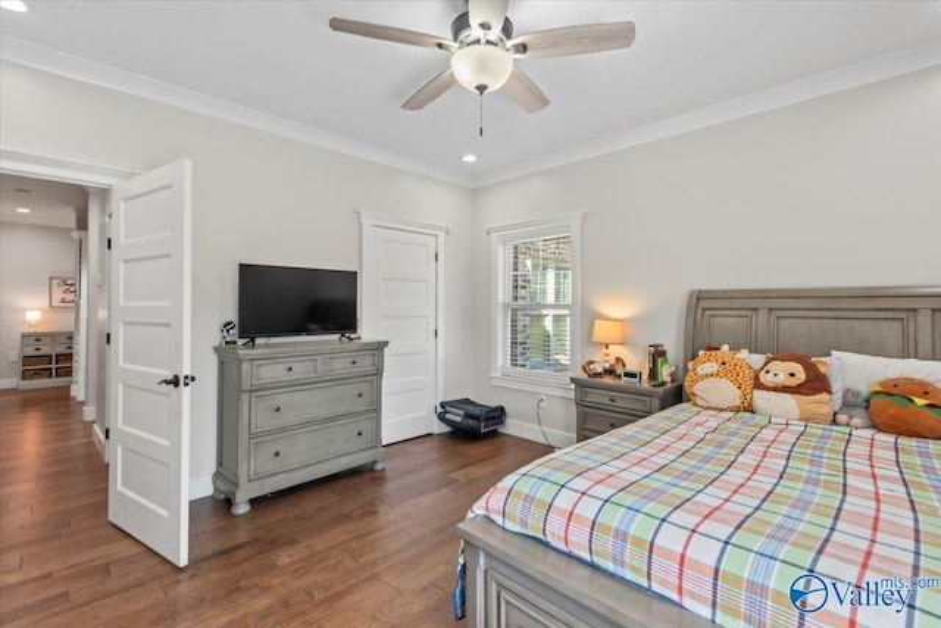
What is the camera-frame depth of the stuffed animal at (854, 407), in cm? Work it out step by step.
Opposite edges: (854, 388), (854, 427)
Physical span across the view ≈ 20.9 cm
Span in the image = 427 - 388 = 39 px
Focal length ≈ 440 px
Distance from the camera = focal length · physical span / span in the image = 440 · 20.9 / 39 = 235.8 cm
